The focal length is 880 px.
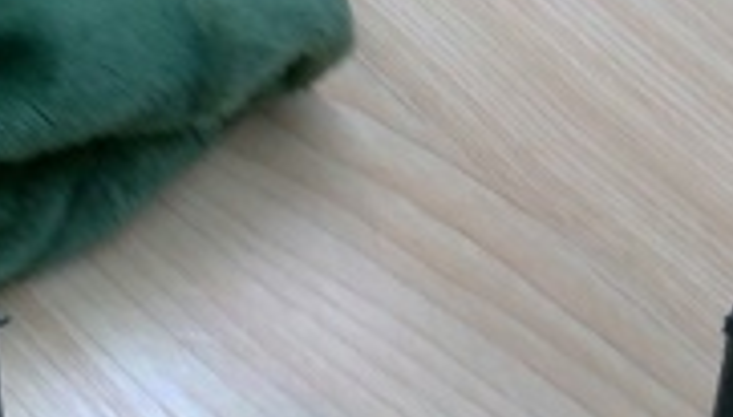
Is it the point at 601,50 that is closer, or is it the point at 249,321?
the point at 249,321

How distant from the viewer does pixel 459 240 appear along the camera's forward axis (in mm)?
179

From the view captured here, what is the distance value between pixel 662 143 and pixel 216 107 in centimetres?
10.8

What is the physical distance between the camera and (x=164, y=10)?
0.445 ft

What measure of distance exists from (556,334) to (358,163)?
0.052 metres

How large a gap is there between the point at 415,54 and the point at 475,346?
0.234 ft

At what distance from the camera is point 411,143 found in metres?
0.190

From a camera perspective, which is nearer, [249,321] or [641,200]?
[249,321]

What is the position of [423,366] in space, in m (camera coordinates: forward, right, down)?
(0.162, 0.010, 0.029)

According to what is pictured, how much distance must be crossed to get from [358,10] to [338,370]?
9.0cm

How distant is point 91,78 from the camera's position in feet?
0.417

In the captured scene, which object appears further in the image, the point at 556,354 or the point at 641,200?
the point at 641,200

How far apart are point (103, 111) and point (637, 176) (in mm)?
119

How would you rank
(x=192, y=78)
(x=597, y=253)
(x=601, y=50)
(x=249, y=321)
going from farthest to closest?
(x=601, y=50)
(x=597, y=253)
(x=249, y=321)
(x=192, y=78)

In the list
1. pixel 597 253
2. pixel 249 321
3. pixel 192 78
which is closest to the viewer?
pixel 192 78

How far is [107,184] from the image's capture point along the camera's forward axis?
15.1 centimetres

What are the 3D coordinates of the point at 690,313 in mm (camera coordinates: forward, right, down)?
(181, 64, 21)

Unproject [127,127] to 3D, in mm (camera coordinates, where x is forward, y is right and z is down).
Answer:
(136, -37, -13)

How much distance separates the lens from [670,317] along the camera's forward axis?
0.179 m

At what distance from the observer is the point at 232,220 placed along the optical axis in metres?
0.170

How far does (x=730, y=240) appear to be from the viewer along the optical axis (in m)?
0.193

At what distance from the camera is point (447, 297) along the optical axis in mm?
171

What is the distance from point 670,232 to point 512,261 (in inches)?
1.44
